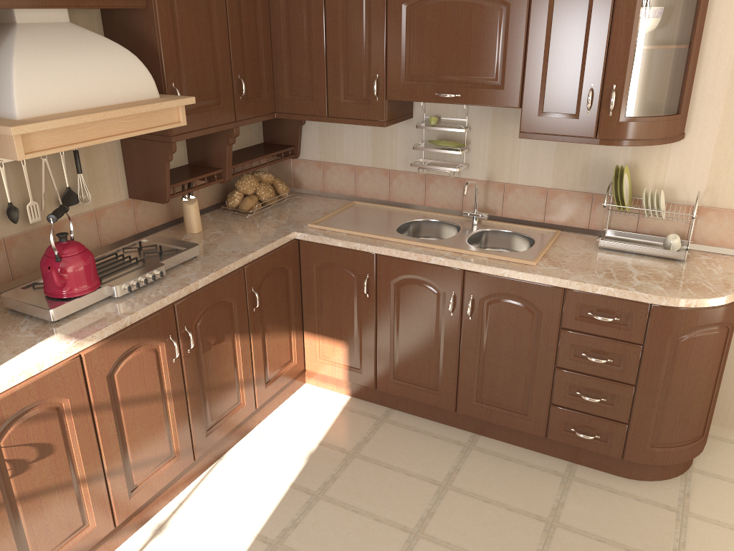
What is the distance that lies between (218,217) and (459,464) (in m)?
1.63

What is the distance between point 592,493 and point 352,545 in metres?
0.98

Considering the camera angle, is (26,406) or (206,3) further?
(206,3)

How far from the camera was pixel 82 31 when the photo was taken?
219cm

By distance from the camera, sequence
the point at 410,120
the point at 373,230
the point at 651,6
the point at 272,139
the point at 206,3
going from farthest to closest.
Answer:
the point at 272,139 > the point at 410,120 > the point at 373,230 > the point at 206,3 > the point at 651,6

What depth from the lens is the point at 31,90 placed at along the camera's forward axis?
1.93 metres

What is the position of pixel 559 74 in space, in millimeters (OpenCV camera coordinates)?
(744, -774, 2456)

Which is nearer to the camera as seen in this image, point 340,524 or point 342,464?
point 340,524

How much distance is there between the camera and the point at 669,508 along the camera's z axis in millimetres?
2453

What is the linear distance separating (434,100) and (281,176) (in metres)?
1.19

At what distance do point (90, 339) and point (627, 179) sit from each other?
7.13ft

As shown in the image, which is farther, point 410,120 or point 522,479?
point 410,120

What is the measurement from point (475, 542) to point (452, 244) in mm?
1192

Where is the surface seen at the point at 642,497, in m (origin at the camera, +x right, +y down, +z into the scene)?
(1.09, 0.88, 2.51)

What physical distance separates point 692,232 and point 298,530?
6.52 ft

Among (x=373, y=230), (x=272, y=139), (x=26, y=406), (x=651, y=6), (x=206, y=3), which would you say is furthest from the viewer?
(x=272, y=139)

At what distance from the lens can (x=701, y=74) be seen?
2.49 metres

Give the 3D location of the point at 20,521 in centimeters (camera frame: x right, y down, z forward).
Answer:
(-103, 73, 189)

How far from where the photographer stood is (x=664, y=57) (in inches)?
91.9

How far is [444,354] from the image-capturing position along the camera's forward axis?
2.79 m

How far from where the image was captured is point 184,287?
2.35 meters

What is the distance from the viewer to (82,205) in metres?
2.58

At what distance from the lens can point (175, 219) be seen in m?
3.05
